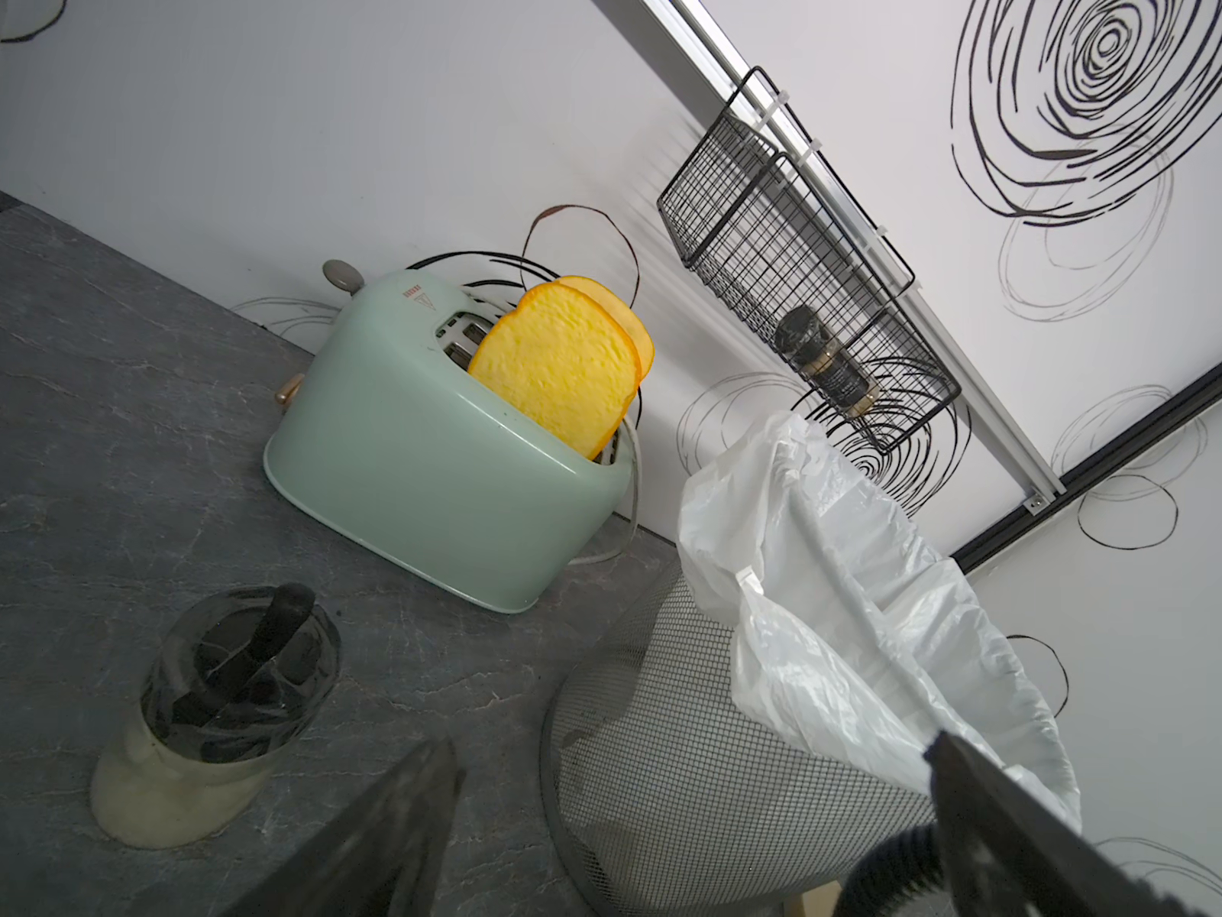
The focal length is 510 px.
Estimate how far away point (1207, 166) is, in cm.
56.0
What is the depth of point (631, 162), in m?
0.471
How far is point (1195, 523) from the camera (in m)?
0.708
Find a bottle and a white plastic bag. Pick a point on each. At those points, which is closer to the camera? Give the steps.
Bottle: at (243, 676), depth: about 19.9 cm
White plastic bag: at (869, 654), depth: about 22.9 cm
Compare the depths: 19.9 < 22.9
Closer to the camera: bottle
